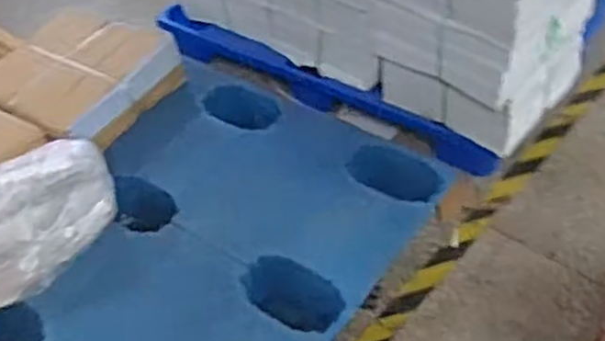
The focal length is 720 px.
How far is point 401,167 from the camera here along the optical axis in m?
1.738

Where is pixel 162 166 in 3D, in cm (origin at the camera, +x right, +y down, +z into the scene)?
(-36.5, -1.0, 183.9)

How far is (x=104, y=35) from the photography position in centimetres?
208.3

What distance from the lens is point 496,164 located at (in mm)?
1865

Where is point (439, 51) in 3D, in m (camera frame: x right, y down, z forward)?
(0.333, -0.291, 1.768)

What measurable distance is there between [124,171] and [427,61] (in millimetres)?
817

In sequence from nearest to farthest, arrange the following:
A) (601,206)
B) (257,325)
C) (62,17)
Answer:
(257,325), (601,206), (62,17)

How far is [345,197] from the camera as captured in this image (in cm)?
173.0

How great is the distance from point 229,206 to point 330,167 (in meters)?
0.264

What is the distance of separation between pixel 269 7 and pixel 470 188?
77.8cm

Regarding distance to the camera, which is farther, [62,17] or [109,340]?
[62,17]

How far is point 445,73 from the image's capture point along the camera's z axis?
1789 millimetres

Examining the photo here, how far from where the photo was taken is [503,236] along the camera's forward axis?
1817 millimetres

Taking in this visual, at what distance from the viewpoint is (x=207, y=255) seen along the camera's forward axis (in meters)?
1.631

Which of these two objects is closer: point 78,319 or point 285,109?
point 78,319

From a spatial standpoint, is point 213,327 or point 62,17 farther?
point 62,17

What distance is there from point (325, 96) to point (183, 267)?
79.7cm

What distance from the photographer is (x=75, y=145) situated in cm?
166.6

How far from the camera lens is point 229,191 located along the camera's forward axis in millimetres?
1759

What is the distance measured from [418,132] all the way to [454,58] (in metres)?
0.305

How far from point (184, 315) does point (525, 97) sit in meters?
0.997

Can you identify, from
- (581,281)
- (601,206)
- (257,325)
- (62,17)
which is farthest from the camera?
(62,17)

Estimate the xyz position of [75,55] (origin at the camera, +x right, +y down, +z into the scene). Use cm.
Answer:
(-67.6, -34.1, 209.6)
